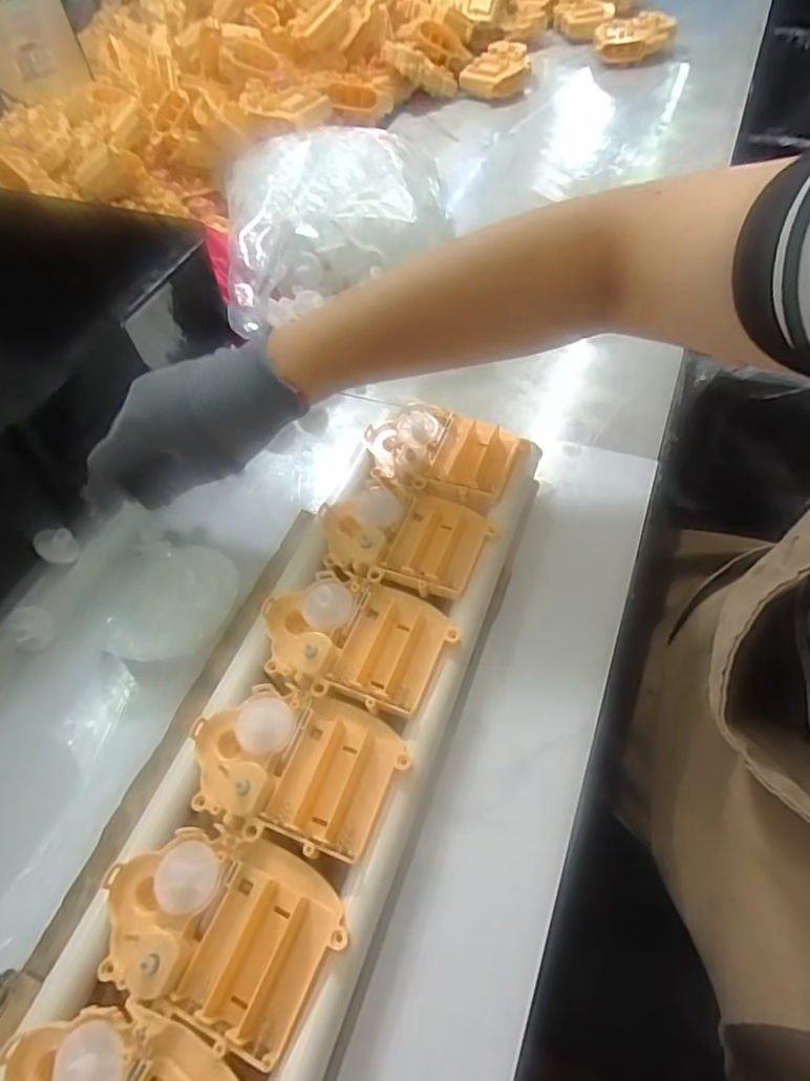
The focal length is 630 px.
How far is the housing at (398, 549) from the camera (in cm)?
38.7
